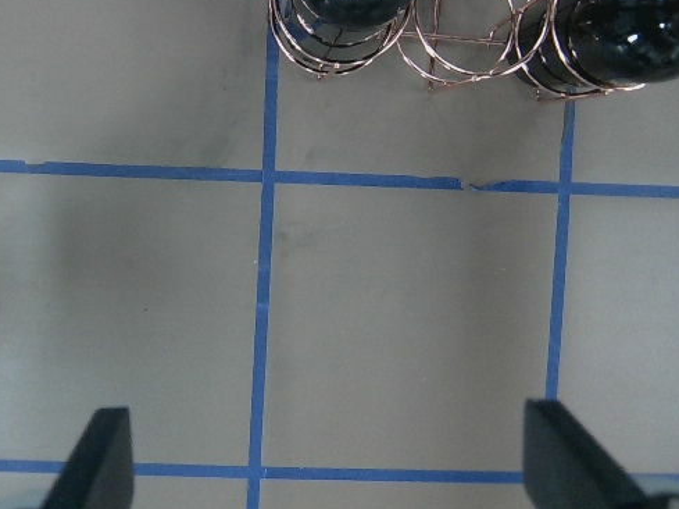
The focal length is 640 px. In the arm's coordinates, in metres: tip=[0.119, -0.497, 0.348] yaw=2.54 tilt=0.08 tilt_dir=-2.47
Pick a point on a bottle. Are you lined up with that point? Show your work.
Bottle: pixel (638, 25)
Spot straight below the gripper: (282, 245)
Gap right in the picture ≈ 0.192 m
Gap up in the picture ≈ 0.135 m
Picture right, in the arm's axes = (cos(yaw), sin(yaw)) = (cos(2.54), sin(2.54)) = (-0.824, 0.566)
Picture up, in the arm's axes = (-sin(yaw), cos(yaw)) = (-0.566, -0.824)
Move = gap right × picture right + gap up × picture up = 0.192 × (-0.824, 0.566) + 0.135 × (-0.566, -0.824) = (-0.235, -0.003) m
New position = tip + move = (0.119, -0.497) + (-0.235, -0.003) = (-0.116, -0.500) m
Length of the move = √((-0.235)² + (-0.003)²) = 0.235 m
Lined up (within 0.02 m)? 0.235 ≥ 0.02, so no
